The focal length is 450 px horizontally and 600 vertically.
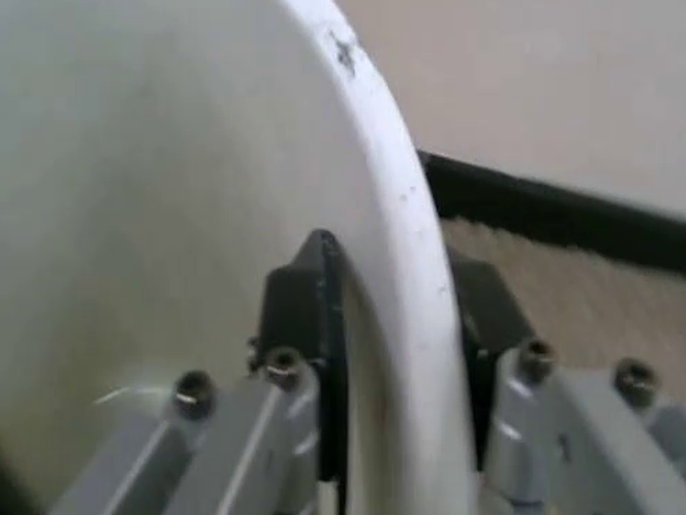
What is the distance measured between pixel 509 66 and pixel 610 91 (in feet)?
0.228

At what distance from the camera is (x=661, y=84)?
312 millimetres

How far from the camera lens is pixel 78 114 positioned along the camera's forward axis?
0.518 feet

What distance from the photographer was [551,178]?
0.382 metres

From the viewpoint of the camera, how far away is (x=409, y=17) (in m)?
0.313

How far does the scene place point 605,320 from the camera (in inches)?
16.16

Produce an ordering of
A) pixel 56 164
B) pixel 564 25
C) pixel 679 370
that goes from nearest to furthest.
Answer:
1. pixel 56 164
2. pixel 564 25
3. pixel 679 370

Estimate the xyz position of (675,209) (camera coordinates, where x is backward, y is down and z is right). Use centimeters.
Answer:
(-37.9, -2.9, 26.9)

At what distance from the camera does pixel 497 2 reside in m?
0.296

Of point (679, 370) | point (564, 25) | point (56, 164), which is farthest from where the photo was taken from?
point (679, 370)

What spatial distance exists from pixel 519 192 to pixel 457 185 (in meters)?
0.052

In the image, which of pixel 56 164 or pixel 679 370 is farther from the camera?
pixel 679 370

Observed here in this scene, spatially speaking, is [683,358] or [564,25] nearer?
[564,25]

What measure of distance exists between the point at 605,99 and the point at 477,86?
0.287 ft

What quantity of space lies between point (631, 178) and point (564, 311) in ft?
0.321

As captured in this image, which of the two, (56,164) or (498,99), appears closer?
(56,164)

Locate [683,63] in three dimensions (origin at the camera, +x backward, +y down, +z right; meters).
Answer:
(-0.301, -0.094, 0.219)

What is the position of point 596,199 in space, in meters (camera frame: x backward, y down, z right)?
(-0.388, -0.036, 0.211)

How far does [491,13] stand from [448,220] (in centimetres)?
15.9

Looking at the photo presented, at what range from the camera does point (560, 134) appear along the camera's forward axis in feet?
1.156

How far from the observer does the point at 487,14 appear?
303 mm

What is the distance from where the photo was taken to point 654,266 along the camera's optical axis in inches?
16.74

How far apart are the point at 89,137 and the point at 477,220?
13.44 inches
